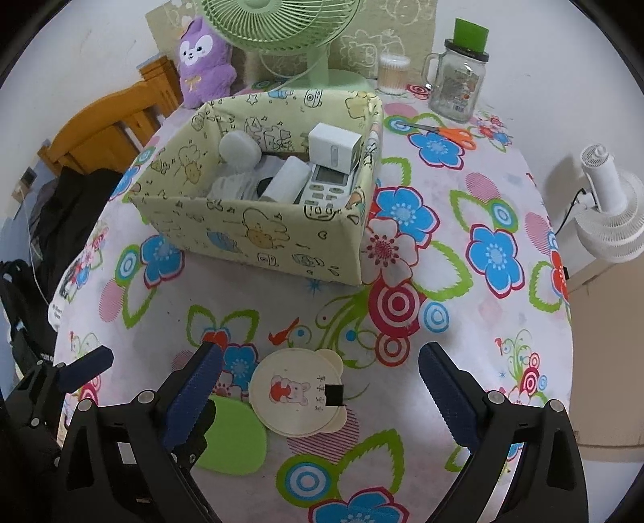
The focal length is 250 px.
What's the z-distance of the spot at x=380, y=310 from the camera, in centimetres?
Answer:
20.7 cm.
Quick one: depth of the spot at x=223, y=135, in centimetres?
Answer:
25.4 cm.
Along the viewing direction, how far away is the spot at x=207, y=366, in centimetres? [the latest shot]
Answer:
9.2 cm.
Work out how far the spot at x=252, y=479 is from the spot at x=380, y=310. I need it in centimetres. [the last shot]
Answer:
19.1 cm.
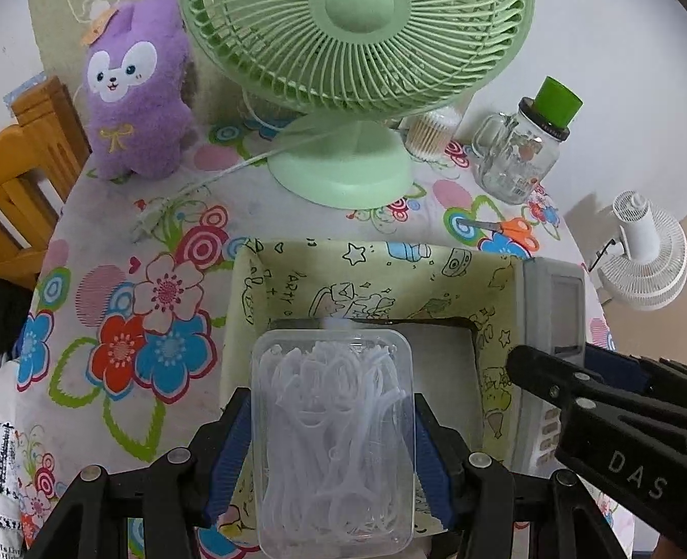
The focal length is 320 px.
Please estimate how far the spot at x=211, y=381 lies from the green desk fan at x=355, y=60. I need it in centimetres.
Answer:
24.2 cm.
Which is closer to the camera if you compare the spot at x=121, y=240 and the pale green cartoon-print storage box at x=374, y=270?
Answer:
The pale green cartoon-print storage box at x=374, y=270.
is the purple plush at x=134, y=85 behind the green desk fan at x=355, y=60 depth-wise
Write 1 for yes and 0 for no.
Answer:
1
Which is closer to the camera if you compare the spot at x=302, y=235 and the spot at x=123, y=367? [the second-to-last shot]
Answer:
The spot at x=302, y=235.
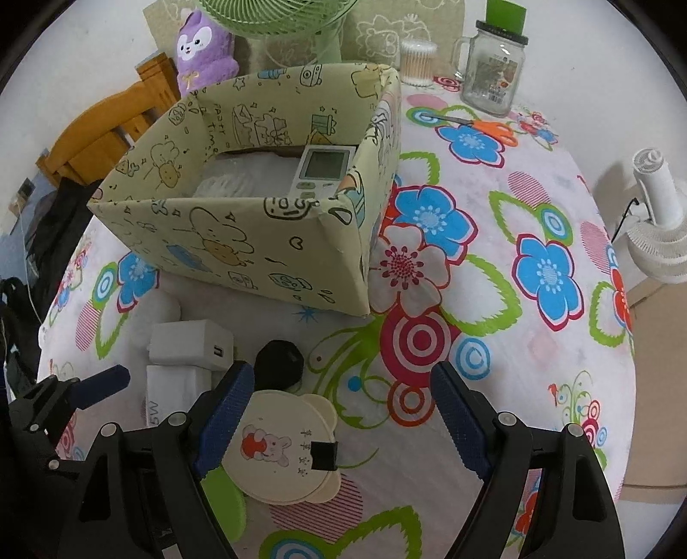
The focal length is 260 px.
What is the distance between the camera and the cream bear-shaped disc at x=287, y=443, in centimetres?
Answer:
13.4 cm.
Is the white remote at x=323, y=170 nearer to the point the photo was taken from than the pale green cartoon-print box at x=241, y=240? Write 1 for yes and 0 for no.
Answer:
0
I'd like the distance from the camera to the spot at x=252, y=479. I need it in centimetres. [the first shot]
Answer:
15.5 cm.
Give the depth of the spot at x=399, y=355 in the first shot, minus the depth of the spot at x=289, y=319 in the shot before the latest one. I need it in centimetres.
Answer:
-4.2 cm.
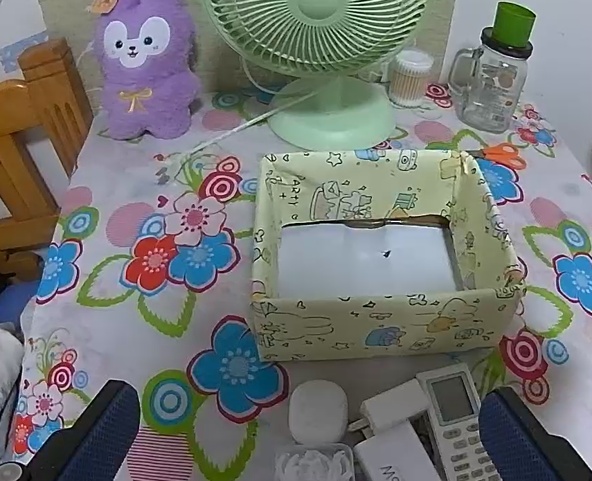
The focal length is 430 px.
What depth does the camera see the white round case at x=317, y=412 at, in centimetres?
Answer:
30.7 cm.
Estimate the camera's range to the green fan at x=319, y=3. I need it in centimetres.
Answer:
33.1 cm.
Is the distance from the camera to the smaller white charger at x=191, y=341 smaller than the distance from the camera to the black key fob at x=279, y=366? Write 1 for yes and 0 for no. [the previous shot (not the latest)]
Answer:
1
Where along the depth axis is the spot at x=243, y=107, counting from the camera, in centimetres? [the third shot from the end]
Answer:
36.5 cm.
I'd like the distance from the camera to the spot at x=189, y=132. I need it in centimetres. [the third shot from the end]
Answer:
35.9 cm.
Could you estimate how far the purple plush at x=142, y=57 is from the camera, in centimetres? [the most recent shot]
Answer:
47.1 cm.
